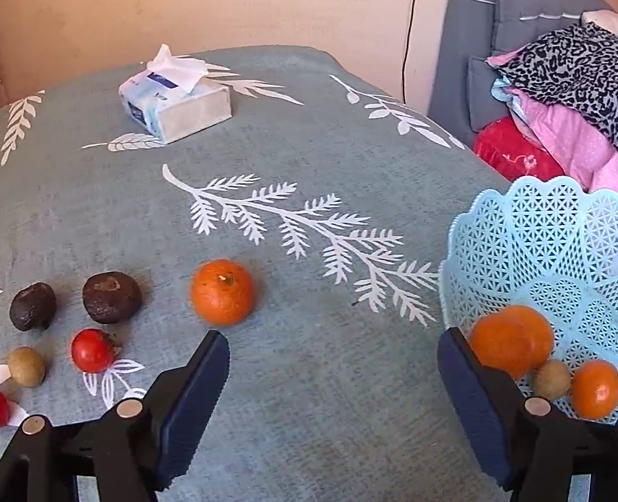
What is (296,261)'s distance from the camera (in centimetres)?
25.8

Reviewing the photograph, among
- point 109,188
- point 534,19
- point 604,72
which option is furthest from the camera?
point 534,19

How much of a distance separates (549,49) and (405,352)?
1.586m

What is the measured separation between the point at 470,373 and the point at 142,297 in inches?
8.30

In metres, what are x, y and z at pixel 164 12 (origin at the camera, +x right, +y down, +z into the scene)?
(-0.459, -0.723, 0.876)

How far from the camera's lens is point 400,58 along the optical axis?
1348 mm

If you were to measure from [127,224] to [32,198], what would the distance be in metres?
0.137

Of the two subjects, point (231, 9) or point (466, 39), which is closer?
point (231, 9)

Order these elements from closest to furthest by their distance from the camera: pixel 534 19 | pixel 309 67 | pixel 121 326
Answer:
1. pixel 121 326
2. pixel 309 67
3. pixel 534 19

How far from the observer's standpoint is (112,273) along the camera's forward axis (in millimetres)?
219

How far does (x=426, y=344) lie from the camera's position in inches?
8.36

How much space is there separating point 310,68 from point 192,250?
39.5 centimetres

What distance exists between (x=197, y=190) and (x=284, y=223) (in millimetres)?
87

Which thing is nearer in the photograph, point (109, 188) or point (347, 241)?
point (347, 241)

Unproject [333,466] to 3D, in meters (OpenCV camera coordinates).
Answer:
(0.010, 0.108, 0.159)

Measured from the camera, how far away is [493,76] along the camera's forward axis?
1.226m

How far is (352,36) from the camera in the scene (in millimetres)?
1200

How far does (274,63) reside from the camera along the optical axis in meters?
0.519

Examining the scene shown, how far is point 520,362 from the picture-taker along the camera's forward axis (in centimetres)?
15.4

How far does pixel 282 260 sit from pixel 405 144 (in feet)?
0.672

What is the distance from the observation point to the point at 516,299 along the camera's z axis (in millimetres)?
234

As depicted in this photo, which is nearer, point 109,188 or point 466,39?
point 109,188

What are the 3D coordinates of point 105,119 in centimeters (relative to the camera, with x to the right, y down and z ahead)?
(-26.7, -16.7, 39.6)
